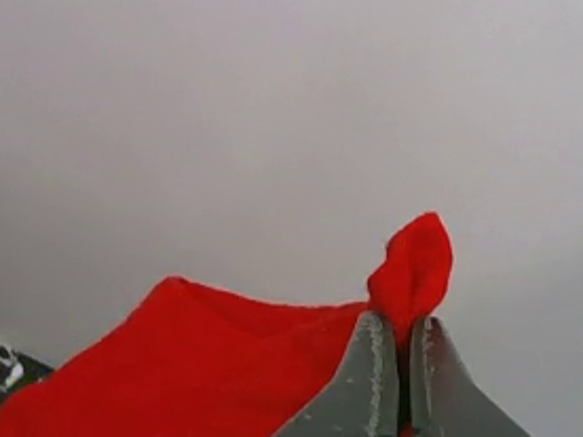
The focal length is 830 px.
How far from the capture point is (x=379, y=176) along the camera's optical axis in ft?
1.85

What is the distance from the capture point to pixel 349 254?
616 millimetres

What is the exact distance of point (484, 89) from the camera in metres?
0.50

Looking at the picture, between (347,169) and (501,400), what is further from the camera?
(501,400)

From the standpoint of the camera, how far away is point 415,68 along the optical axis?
0.51m

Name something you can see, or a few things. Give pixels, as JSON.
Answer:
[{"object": "small red tuft", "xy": [410, 269]}]

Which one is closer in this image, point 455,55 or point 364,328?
point 364,328

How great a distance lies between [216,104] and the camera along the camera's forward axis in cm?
57.2

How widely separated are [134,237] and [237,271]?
0.282 ft

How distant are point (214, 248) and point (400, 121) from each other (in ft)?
0.64

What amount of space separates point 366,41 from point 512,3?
0.09 meters

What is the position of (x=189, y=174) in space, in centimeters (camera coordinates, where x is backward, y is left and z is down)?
(-61.7, 7.2, -3.2)

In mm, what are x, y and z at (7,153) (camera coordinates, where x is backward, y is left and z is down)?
(-659, 211, -49)

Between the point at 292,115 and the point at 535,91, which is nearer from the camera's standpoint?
the point at 535,91

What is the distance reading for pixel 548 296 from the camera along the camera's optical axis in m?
0.58

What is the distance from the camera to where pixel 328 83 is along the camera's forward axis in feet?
1.75

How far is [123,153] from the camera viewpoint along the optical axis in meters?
0.62

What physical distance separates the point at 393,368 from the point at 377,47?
41.4 cm
